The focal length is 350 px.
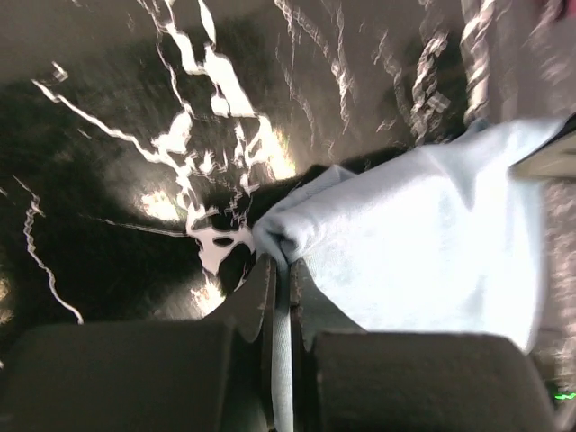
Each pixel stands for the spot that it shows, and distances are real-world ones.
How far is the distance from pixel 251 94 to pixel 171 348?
14.1 cm

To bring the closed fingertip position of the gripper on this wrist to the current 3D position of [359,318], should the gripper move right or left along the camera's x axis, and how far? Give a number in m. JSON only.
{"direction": "right", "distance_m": 0.042}

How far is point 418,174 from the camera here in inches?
7.72

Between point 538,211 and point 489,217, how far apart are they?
8.9cm

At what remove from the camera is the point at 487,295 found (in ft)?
0.898

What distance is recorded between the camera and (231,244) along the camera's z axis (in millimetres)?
161

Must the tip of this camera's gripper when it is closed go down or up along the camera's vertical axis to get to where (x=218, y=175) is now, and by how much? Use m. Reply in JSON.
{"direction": "up", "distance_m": 0.038}

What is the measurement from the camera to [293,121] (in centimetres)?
17.1

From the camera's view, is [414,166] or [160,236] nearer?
[160,236]

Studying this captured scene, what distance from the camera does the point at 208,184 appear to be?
0.495 feet

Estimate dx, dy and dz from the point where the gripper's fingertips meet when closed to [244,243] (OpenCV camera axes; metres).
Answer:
(-0.019, -0.008, 0.015)

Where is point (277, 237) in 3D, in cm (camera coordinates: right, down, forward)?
(-0.5, 0.8, 15.0)

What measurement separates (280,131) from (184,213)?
2.33 inches

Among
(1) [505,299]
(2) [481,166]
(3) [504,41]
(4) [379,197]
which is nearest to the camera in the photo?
(4) [379,197]

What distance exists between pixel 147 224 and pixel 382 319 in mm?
146

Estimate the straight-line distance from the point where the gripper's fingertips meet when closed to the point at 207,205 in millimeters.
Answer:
42

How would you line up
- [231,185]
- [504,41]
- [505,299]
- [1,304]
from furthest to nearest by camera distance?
[505,299] > [504,41] > [231,185] > [1,304]

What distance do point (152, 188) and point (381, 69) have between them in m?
0.142

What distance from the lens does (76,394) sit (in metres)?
0.030

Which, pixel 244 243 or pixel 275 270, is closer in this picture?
pixel 275 270

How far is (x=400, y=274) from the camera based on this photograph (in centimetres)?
21.1

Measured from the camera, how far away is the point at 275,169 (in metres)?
0.169

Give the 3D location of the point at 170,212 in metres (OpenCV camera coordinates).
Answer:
(-0.049, -0.003, 0.143)

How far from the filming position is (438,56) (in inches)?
8.89

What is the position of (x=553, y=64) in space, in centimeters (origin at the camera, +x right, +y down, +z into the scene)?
(24.4, -14.3, 32.1)

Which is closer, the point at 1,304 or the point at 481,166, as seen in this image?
the point at 1,304

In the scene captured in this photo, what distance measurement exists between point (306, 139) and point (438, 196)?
91mm
